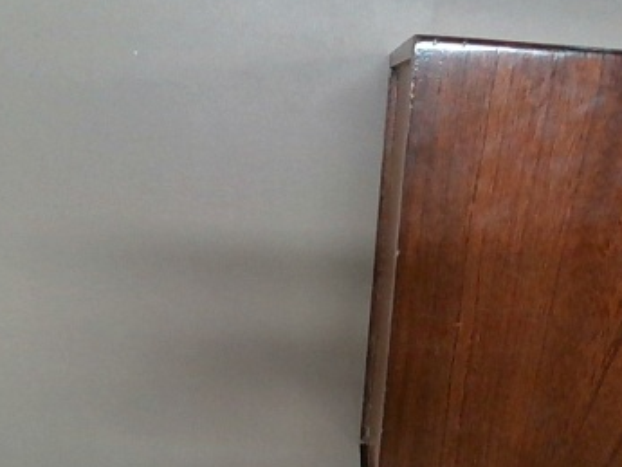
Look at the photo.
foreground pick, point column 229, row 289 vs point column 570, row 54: point column 570, row 54
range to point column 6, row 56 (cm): 57
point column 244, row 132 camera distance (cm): 57
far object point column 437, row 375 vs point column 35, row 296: point column 35, row 296
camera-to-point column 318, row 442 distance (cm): 62
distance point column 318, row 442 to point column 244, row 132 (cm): 28
